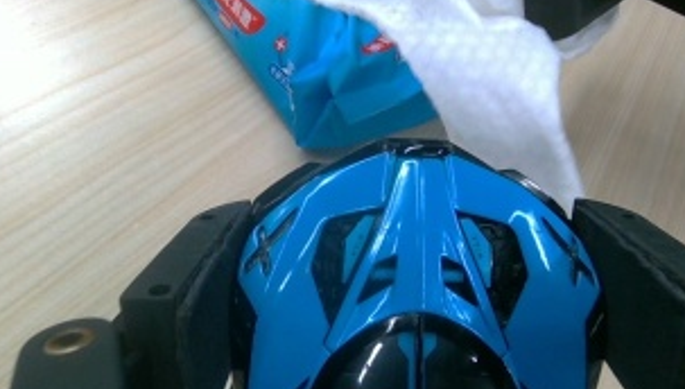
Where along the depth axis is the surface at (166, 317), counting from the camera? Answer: 6.5 cm.
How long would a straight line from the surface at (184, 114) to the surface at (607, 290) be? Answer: 20.3 cm.
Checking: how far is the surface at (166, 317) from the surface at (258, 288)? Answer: 1.7 cm.
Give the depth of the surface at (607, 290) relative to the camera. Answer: 8.1 cm.
